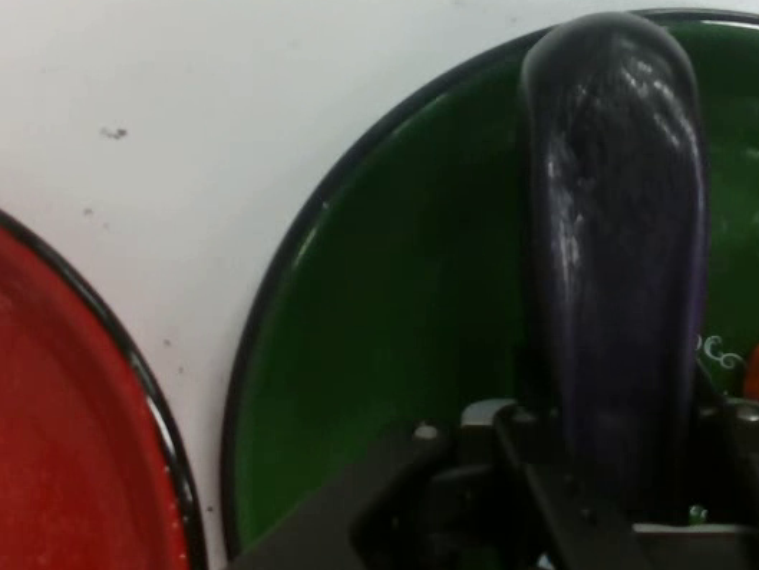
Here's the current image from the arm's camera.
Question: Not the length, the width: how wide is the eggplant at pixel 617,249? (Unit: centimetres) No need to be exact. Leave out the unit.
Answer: 3

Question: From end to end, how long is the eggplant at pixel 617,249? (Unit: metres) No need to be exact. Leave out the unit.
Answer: 0.09

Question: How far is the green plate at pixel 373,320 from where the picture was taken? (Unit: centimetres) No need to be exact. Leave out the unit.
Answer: 24

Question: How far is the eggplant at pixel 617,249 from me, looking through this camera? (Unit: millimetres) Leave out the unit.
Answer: 154

